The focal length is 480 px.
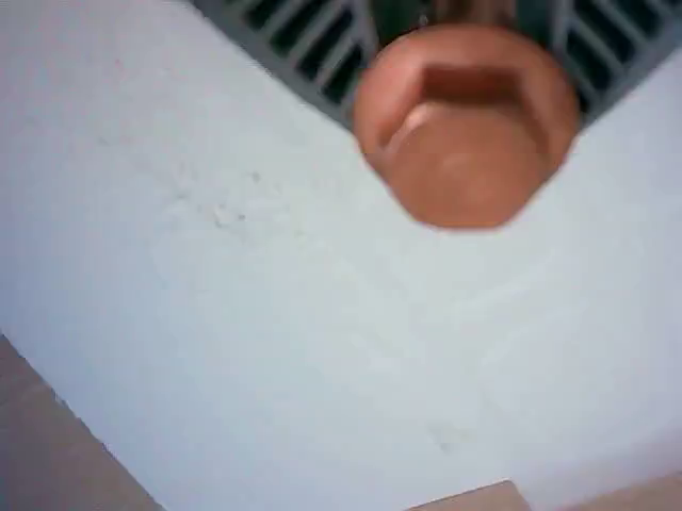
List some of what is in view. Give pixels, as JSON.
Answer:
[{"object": "copper bolt", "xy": [466, 122]}]

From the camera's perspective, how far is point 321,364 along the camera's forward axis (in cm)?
27.3
